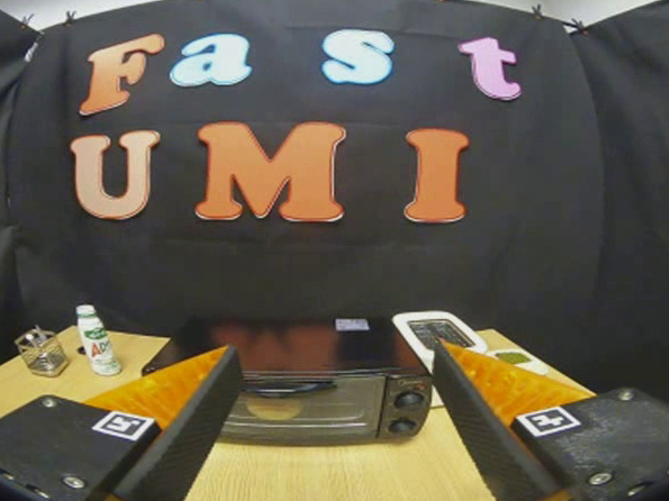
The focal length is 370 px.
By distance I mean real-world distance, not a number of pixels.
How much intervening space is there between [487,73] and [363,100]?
41.1 cm

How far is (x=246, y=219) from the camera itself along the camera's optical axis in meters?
0.970

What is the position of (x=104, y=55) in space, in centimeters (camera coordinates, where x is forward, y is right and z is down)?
(86.2, -77.2, -72.0)

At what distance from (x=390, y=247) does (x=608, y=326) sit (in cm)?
81.0

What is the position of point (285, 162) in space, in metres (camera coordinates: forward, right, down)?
(0.947, -0.133, -0.268)

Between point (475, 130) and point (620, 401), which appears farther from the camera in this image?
point (475, 130)

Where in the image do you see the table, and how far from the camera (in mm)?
(328,485), 399 mm

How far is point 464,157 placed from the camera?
3.119 feet

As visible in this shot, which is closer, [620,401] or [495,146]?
[620,401]

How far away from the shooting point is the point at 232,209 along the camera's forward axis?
96.5 centimetres

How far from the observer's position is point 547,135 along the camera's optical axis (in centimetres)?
94.4

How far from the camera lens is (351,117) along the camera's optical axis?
0.932m

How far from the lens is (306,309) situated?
39.66 inches

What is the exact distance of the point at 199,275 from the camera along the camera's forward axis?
0.991 metres

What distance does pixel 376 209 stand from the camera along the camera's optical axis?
38.23 inches

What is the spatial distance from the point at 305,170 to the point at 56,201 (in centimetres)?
84.2

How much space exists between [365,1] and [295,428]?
49.59 inches

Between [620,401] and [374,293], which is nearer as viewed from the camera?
[620,401]
